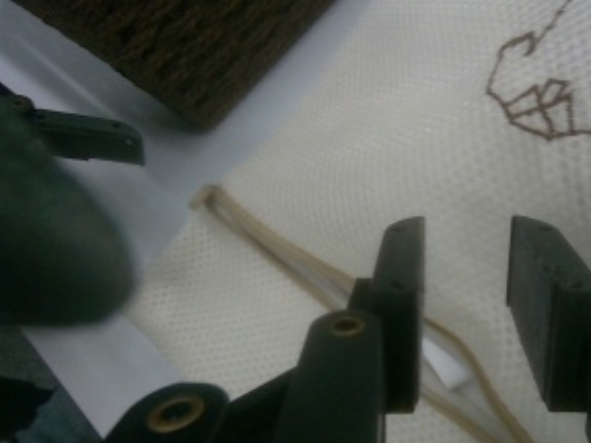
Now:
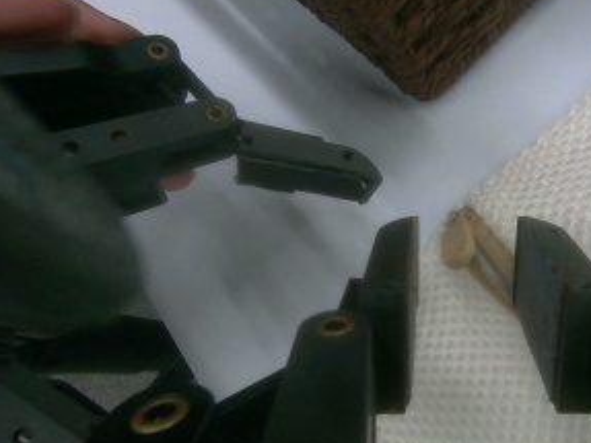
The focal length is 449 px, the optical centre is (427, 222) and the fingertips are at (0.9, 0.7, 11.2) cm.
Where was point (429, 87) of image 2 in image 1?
[200, 119]
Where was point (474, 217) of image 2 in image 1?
[225, 196]
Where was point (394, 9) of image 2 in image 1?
[156, 66]
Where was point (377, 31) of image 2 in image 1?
[145, 82]
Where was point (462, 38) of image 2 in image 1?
[216, 87]
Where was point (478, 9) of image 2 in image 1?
[221, 68]
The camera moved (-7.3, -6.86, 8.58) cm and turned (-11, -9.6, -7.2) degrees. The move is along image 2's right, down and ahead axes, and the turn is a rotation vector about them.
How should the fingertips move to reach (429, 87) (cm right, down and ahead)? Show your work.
In image 1: (200, 119)
Lens distortion: small
With the camera's turn undone = (200, 119) rotated by (11, 9.6, 7.2) degrees = (296, 9)
Parallax in x = 296 - 429 = -133 px
Pixels from centre = 296 - 427 = -131 px
Depth = (focal length * move right - pixels from centre * move ahead) / parallax = (449 * (-7.3) - (-131) * 8.58) / (-133) = (-3277.7 - (-1123.98)) / (-133) = -2153.72 / (-133) = 16.2 cm
Right of the camera = (x - centre x) * depth / focal length = (429 - 427) * 16.2 / 449 = 0.1 cm
Down from the camera = (y - centre y) * depth / focal length = (87 - 222) * 16.2 / 449 = -4.9 cm
From the fingertips = (right, down, depth) - fingertips = (0.1, -4.9, 16.2) - (0.9, 0.7, 11.2) = (-0.8, -5.6, 5.0) cm
Between the fingers? no
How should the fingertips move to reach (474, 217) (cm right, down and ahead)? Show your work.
In image 1: (225, 196)
Lens distortion: small
With the camera's turn undone = (225, 196) rotated by (11, 9.6, 7.2) degrees = (315, 91)
Parallax in x = 315 - 474 = -159 px
Pixels from centre = 315 - 427 = -112 px
Depth = (focal length * move right - pixels from centre * move ahead) / parallax = (449 * (-7.3) - (-112) * 8.58) / (-159) = (-3277.7 - (-960.96)) / (-159) = -2316.74 / (-159) = 14.6 cm
Right of the camera = (x - centre x) * depth / focal length = (474 - 427) * 14.6 / 449 = 1.5 cm
Down from the camera = (y - centre y) * depth / focal length = (217 - 222) * 14.6 / 449 = -0.2 cm
From the fingertips = (right, down, depth) - fingertips = (1.5, -0.2, 14.6) - (0.9, 0.7, 11.2) = (0.6, -0.9, 3.4) cm
Between the fingers? no
